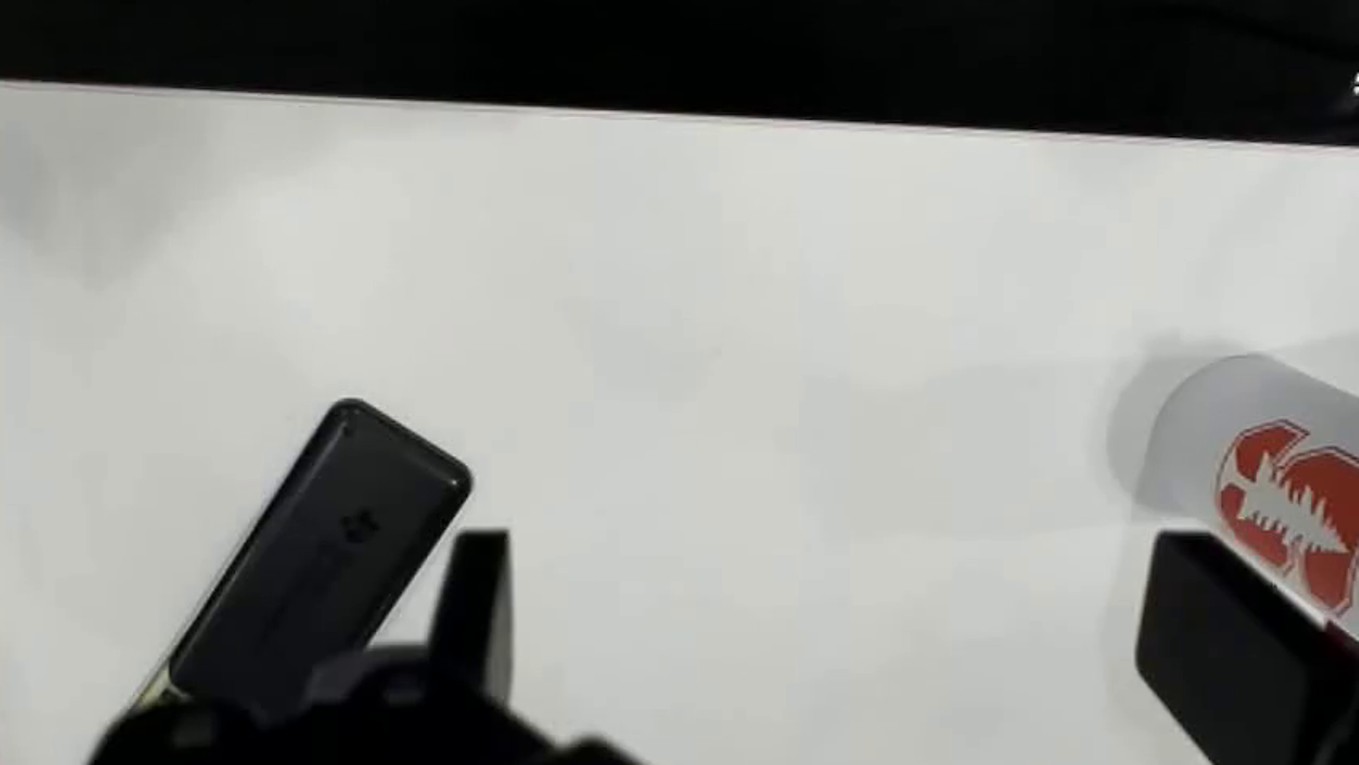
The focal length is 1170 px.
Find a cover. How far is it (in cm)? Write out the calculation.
Location: (324, 560)
Endpoints: (247, 537), (380, 624)
Span in the image = √((380 - 247)² + (624 - 537)²) = 159 px
True span ≈ 8.4 cm
Depth = focal length · true span / span in the image = 1170 · 8.4 / 159 = 61.8 cm
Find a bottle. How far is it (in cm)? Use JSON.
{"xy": [1306, 504], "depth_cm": 51.6}
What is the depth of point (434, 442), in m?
0.617
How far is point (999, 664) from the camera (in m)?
0.672
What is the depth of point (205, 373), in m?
0.601
